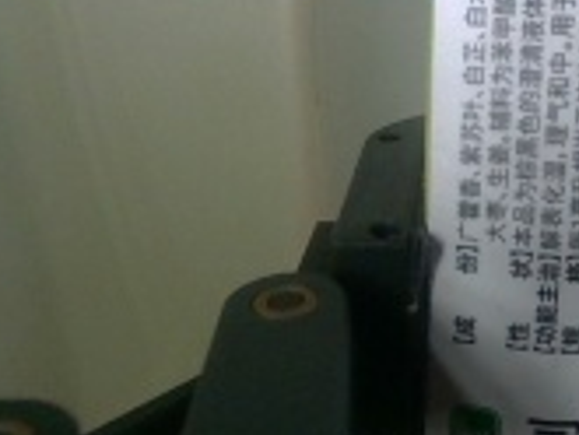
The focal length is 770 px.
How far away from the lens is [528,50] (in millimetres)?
67

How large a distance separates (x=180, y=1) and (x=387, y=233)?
0.372ft

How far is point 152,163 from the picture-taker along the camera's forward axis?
7.56 inches

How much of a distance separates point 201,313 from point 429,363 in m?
0.13

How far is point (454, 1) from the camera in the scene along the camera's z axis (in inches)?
2.69

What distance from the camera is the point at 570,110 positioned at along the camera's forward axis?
68 mm

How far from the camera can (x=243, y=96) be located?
180mm

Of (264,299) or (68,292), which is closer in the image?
(264,299)

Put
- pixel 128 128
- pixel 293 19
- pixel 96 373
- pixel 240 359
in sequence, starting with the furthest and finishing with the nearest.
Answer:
pixel 96 373 → pixel 128 128 → pixel 293 19 → pixel 240 359

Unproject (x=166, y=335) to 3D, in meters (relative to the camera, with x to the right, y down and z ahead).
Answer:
(-0.029, 0.029, 0.207)

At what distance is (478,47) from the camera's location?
0.07m

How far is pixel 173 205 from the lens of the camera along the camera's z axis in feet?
0.64

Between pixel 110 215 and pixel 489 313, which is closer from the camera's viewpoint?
pixel 489 313

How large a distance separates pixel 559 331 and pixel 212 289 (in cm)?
13.3

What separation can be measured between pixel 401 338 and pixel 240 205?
0.373 ft

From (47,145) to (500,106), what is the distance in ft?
0.49

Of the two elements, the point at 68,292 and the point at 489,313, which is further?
the point at 68,292

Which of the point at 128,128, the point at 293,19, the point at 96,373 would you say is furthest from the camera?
the point at 96,373

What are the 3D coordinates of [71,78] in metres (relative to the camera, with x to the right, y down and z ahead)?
(-0.049, -0.033, 0.190)

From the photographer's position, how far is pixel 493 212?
7.3cm

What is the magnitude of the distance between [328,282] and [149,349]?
13.9cm

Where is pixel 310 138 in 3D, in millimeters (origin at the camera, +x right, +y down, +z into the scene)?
(5, -18, 178)

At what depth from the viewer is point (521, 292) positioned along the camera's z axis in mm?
75
